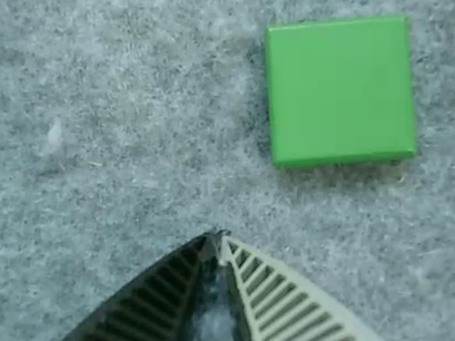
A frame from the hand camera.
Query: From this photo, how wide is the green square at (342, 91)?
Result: 1.4 inches
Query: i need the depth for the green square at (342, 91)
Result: 4.8 inches
